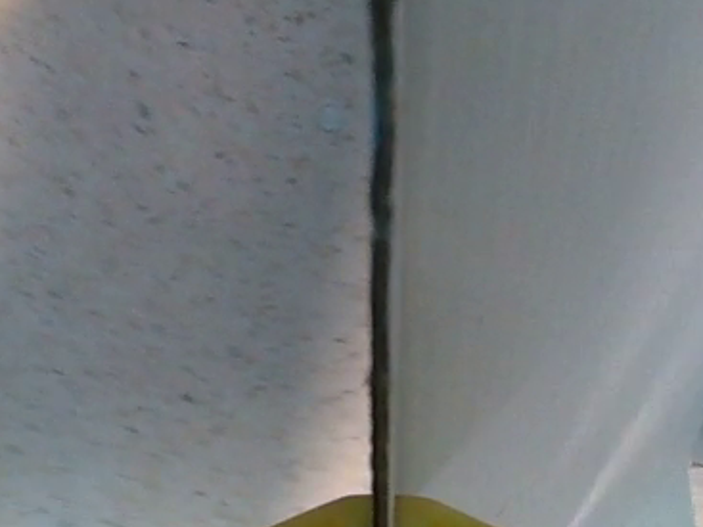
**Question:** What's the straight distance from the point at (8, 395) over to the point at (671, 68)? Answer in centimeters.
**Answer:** 26.3 centimetres

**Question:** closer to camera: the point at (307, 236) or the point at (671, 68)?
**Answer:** The point at (671, 68)

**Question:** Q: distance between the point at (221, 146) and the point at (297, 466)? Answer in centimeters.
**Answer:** 12.1 centimetres

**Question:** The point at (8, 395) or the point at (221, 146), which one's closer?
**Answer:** The point at (221, 146)

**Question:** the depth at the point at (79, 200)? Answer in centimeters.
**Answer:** 26.7 centimetres

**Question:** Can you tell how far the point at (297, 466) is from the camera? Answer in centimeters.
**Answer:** 28.0 centimetres

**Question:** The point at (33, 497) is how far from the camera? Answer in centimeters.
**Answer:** 30.4 centimetres

